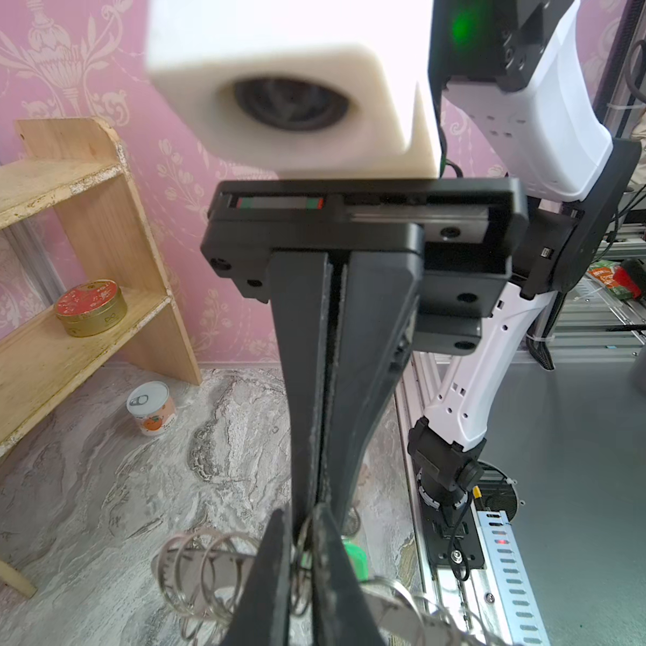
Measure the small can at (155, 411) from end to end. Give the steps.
True size: about 8.9 cm
Opposite edges: (139, 386), (166, 427)
Apparent size = sqrt((166 - 139)^2 + (427 - 386)^2) = 49 px
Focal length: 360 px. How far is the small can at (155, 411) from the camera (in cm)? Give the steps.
Depth = focal length * true size / apparent size = 360 * 8.9 / 49 = 65.4 cm
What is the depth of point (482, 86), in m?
0.210
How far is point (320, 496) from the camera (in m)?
0.099
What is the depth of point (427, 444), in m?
0.467
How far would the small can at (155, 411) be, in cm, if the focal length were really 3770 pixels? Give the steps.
Depth = focal length * true size / apparent size = 3770 * 8.9 / 49 = 684.8 cm
